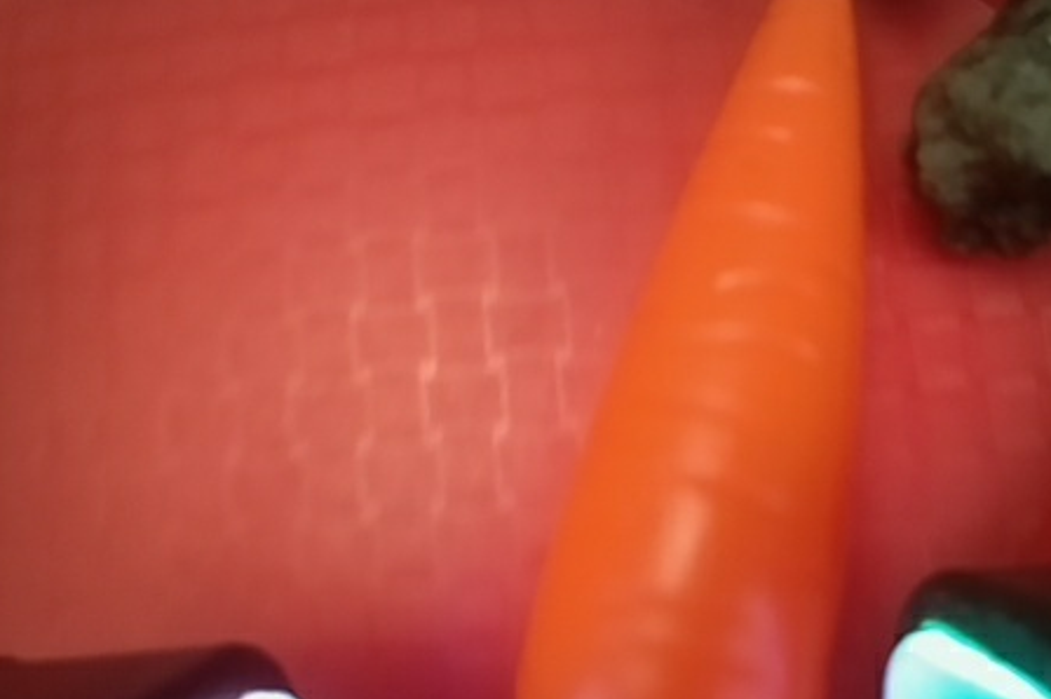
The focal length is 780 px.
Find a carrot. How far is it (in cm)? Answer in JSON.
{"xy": [721, 435], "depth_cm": 7.2}
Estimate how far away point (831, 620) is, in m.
0.07
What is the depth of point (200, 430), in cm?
9.3
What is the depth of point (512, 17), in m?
0.10
